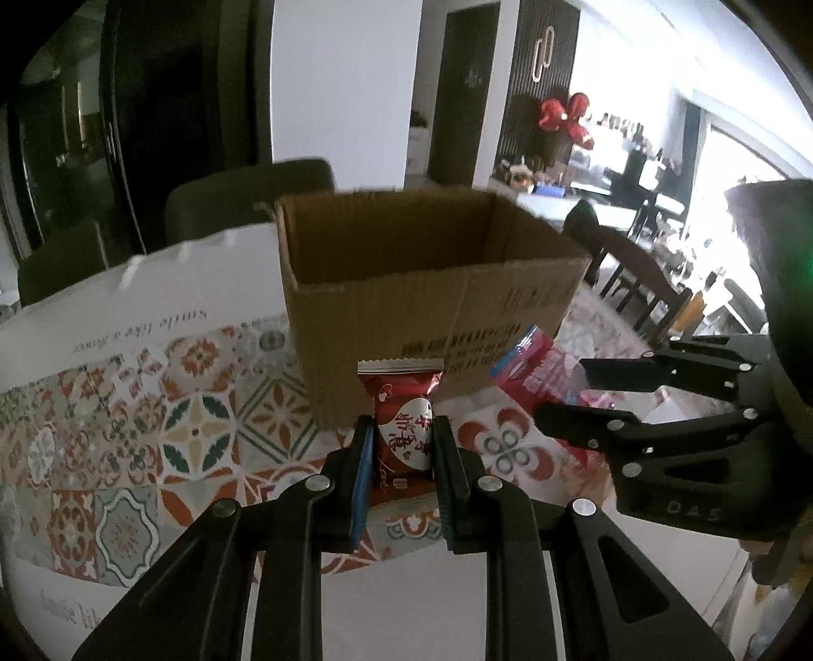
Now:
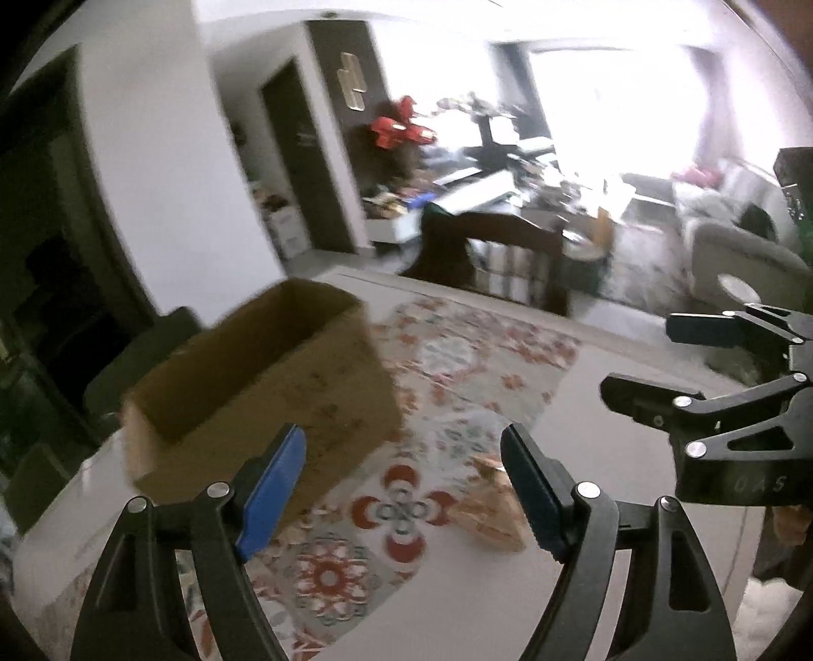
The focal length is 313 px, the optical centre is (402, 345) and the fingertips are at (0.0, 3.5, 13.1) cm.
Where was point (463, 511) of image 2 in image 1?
[575, 473]
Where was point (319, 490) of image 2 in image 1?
[440, 396]
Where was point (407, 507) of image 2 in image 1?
[512, 450]
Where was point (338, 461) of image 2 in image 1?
[464, 380]
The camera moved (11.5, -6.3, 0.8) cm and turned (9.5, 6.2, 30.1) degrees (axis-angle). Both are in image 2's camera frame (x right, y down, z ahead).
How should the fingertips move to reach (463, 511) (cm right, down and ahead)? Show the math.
Same point in image 1: (575, 473)
Lens distortion: too large to triangulate
Estimated depth ≈ 20.7 cm
Right of the camera ≈ 4.5 cm
Down from the camera ≈ 12.3 cm
From the fingertips = (right, down, depth) − fingertips = (4.5, 12.3, 20.7) − (0.0, 3.5, 13.1) = (4.5, 8.8, 7.6) cm
Would closing now pinch that exact spot? no
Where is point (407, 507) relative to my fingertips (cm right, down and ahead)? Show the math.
Same point in image 1: (512, 450)
Lens distortion: too large to triangulate
Estimated depth ≈ 25.1 cm
Right of the camera ≈ 0.4 cm
Down from the camera ≈ 14.3 cm
From the fingertips = (right, down, depth) − fingertips = (0.4, 14.3, 25.1) − (0.0, 3.5, 13.1) = (0.4, 10.8, 12.0) cm
Would closing now pinch that exact spot? no
